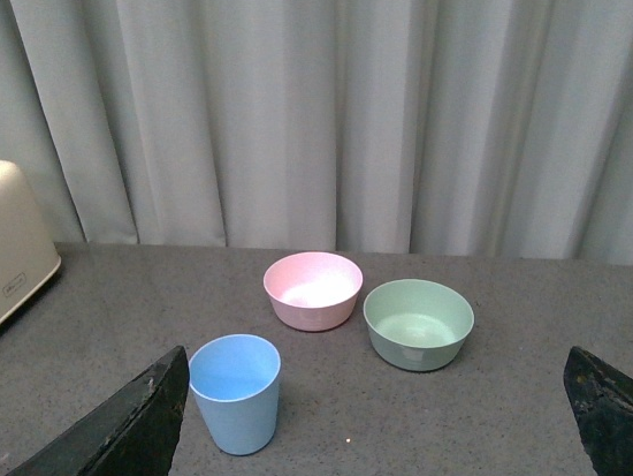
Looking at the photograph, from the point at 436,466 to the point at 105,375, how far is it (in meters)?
0.346

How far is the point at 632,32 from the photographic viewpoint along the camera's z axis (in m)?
0.524

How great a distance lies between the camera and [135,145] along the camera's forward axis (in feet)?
2.153

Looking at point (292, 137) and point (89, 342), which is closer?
point (89, 342)

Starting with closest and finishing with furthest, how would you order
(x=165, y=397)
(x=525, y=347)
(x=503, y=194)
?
1. (x=165, y=397)
2. (x=525, y=347)
3. (x=503, y=194)

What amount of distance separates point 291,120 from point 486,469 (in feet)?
1.464

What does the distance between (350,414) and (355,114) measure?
384mm

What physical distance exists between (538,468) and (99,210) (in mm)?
652

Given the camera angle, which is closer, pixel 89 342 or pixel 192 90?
pixel 89 342

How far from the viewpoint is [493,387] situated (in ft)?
1.484

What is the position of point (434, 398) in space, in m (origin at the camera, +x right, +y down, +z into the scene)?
(0.116, 0.158, 0.442)

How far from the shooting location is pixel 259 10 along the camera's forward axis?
0.539m

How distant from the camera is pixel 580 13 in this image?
0.548 meters

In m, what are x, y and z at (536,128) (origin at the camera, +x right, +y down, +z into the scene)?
(0.309, -0.153, 0.635)

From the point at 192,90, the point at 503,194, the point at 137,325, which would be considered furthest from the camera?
the point at 503,194

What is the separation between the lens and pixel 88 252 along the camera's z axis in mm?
713

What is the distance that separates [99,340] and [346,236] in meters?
0.372

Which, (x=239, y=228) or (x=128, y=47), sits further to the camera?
(x=239, y=228)

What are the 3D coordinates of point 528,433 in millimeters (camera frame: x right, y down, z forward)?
(193, 178, 402)

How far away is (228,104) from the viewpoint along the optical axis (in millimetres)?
610

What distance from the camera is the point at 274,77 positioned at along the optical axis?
57.3cm

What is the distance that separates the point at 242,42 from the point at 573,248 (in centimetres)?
55.4

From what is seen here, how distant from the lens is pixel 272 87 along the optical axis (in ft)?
1.903
